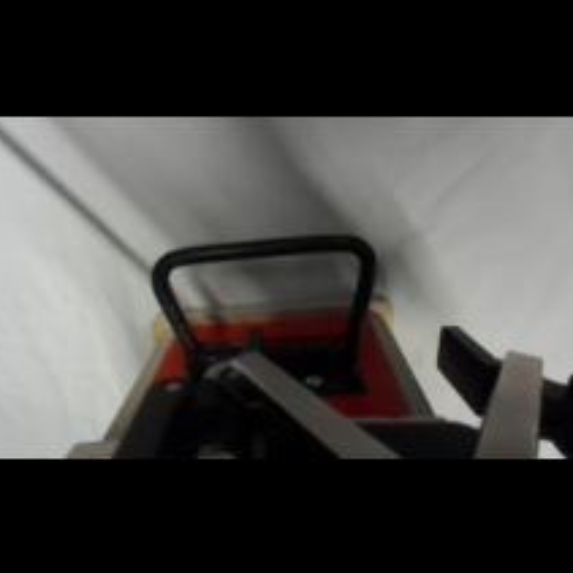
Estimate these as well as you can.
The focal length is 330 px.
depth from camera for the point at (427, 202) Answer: The camera is 18.8 cm from the point at (427, 202).
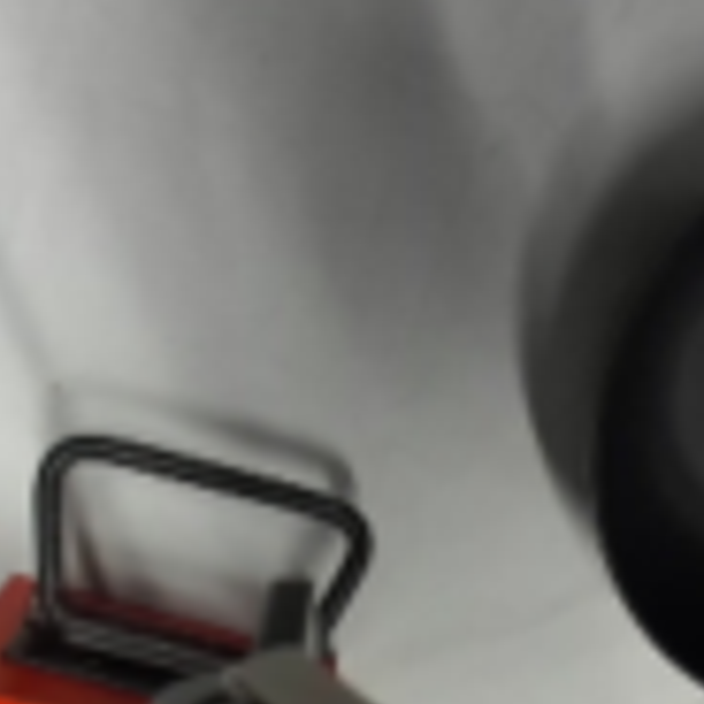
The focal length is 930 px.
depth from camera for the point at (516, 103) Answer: The camera is 29.4 cm from the point at (516, 103).
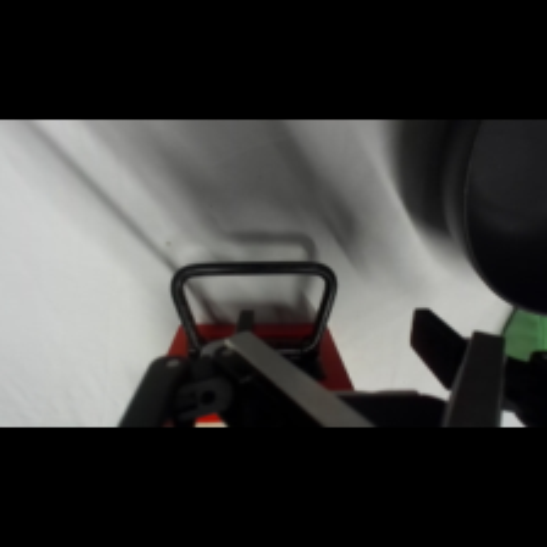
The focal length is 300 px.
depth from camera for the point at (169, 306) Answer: The camera is 22.5 cm from the point at (169, 306).
